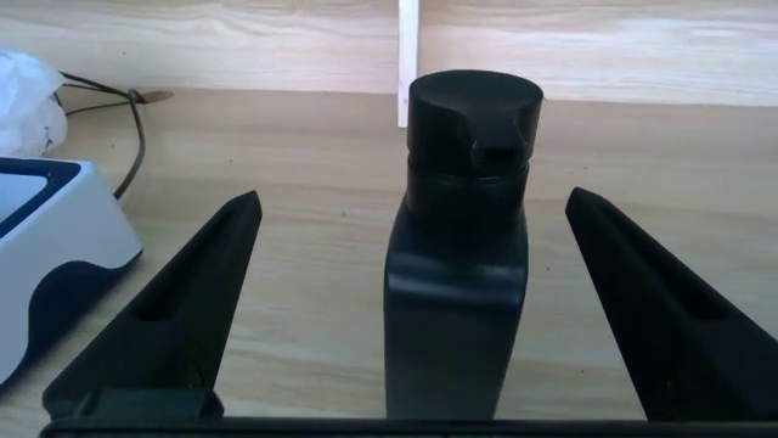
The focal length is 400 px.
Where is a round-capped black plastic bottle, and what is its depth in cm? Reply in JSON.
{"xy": [469, 123], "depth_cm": 8.1}
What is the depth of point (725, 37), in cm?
39.8
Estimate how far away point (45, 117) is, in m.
0.356
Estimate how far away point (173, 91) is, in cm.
52.6
